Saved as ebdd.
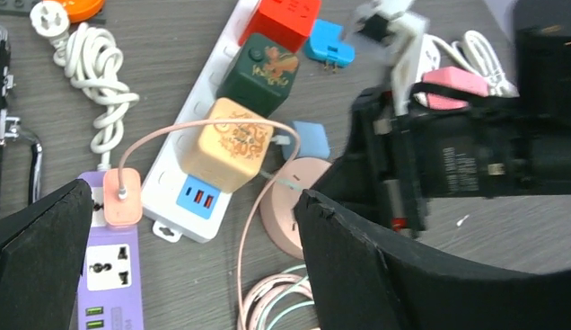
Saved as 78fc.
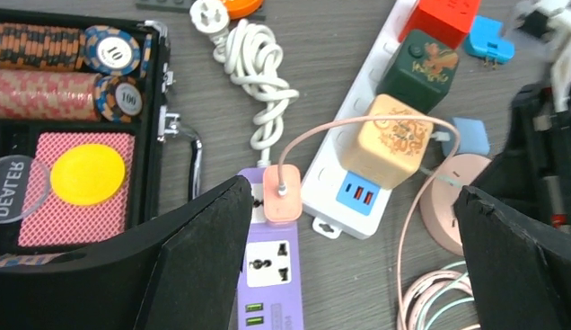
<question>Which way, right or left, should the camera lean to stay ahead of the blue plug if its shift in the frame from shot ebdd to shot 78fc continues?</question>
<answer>Right</answer>
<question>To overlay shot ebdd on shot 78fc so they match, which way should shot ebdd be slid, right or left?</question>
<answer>Right</answer>
